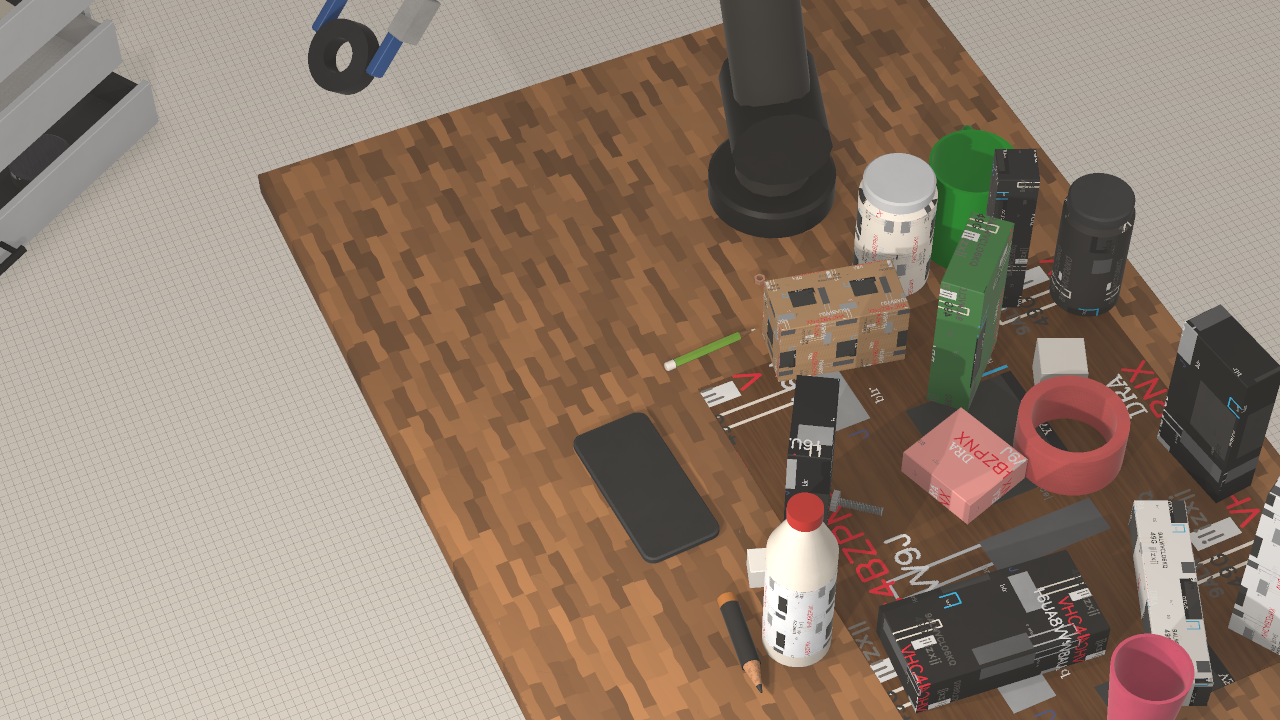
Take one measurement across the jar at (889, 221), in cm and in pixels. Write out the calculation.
Actual size ≈ 7.1 cm
Opposite edges: (856, 218), (933, 227)
Size in pixels = sqrt((933 - 856)^2 + (227 - 218)^2) = 78 px
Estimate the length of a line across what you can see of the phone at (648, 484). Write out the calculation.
Actual size ≈ 7.4 cm
Opposite edges: (612, 508), (679, 466)
Size in pixels = sqrt((679 - 612)^2 + (508 - 466)^2) = 79 px
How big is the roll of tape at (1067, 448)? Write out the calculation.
Actual size ≈ 11.0 cm
Opposite edges: (1059, 493), (1082, 377)
Size in pixels = sqrt((1082 - 1059)^2 + (493 - 377)^2) = 118 px
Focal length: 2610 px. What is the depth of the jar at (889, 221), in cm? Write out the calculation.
Distance from the camera = focal length * actual size / size in pixels = 2610 * 7.1 / 78 = 237.6 cm
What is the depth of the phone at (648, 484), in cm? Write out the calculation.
Distance from the camera = focal length * actual size / size in pixels = 2610 * 7.4 / 79 = 244.5 cm
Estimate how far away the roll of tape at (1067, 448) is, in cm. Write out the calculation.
Distance from the camera = focal length * actual size / size in pixels = 2610 * 11.0 / 118 = 243.3 cm
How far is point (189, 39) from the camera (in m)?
3.645
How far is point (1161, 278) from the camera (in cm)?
334.9
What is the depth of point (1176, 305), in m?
3.320
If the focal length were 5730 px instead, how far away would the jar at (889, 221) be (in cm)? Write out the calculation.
Distance from the camera = focal length * actual size / size in pixels = 5730 * 7.1 / 78 = 521.6 cm
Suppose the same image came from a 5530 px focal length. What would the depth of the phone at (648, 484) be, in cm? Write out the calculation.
Distance from the camera = focal length * actual size / size in pixels = 5530 * 7.4 / 79 = 518.0 cm
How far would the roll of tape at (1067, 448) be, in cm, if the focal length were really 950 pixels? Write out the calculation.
Distance from the camera = focal length * actual size / size in pixels = 950 * 11.0 / 118 = 88.6 cm
